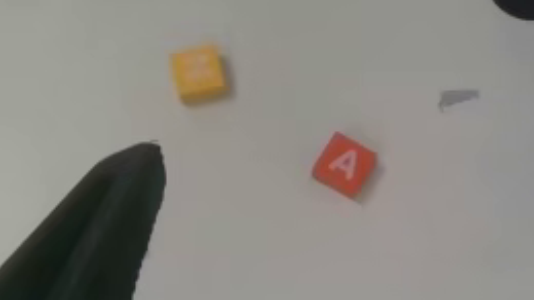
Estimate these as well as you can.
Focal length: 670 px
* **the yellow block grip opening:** 30 millimeters
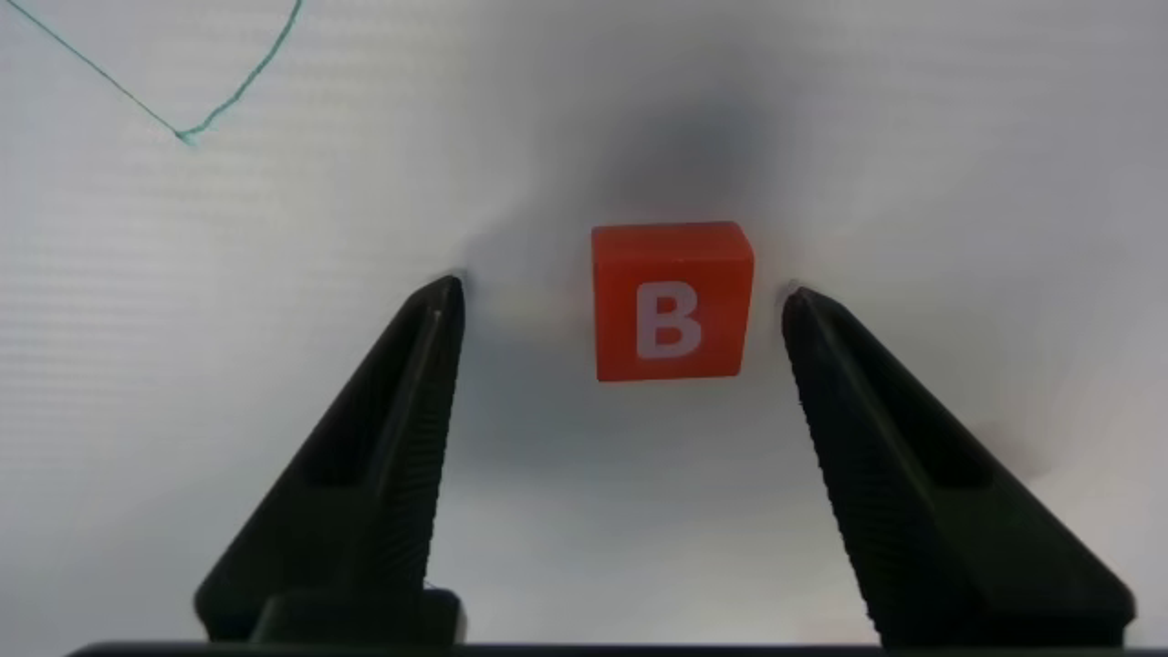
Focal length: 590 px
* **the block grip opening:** 29 millimeters
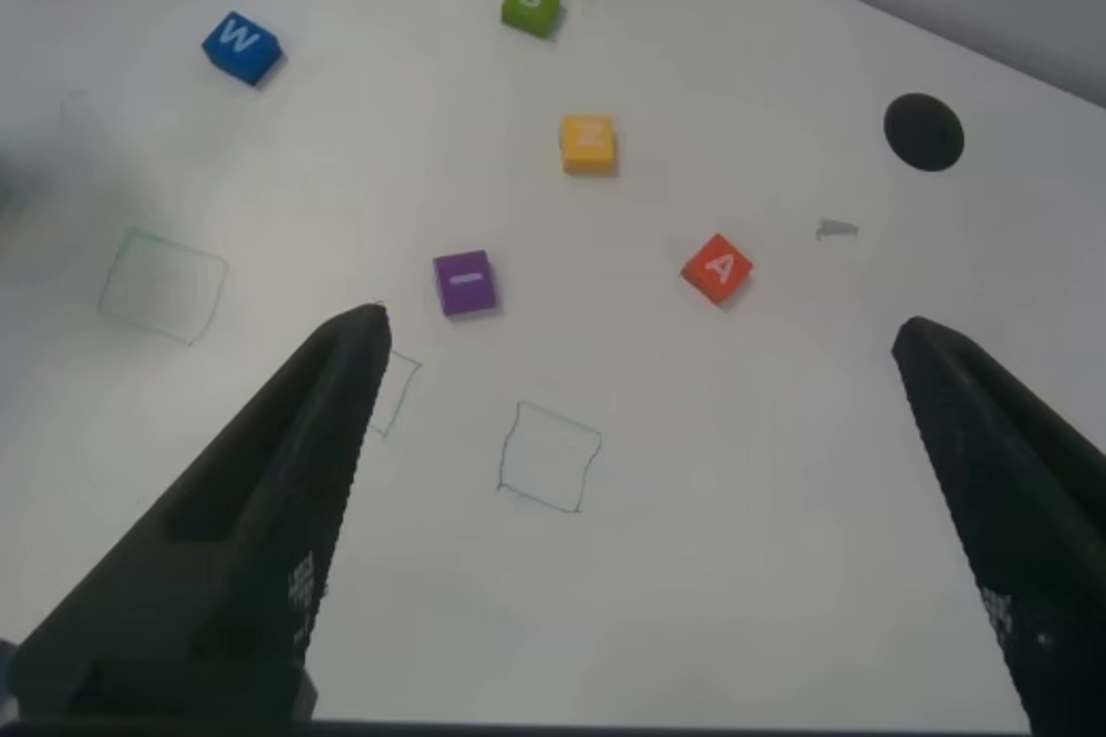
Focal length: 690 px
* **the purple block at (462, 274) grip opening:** 29 millimeters
